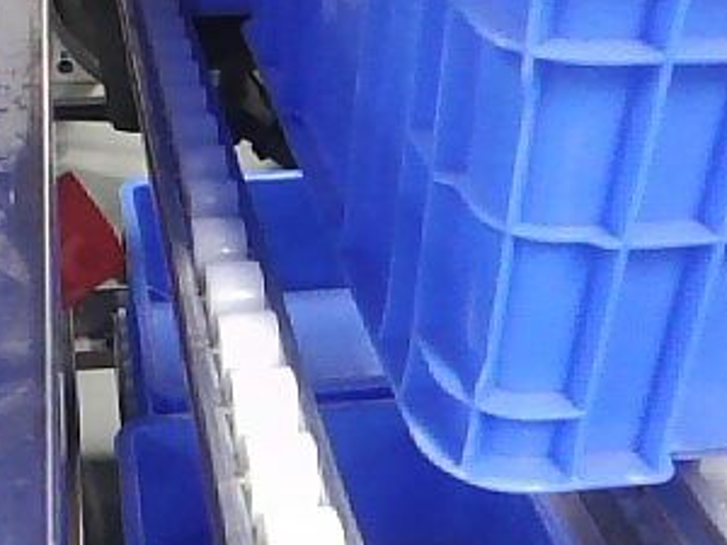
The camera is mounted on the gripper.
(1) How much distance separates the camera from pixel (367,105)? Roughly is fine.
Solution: Approximately 423 mm
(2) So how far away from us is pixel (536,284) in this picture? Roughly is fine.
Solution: Approximately 323 mm
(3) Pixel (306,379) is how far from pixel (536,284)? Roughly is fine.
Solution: Approximately 99 mm
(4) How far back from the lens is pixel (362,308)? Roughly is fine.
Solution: Approximately 436 mm
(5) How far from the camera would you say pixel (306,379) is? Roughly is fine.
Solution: Approximately 392 mm
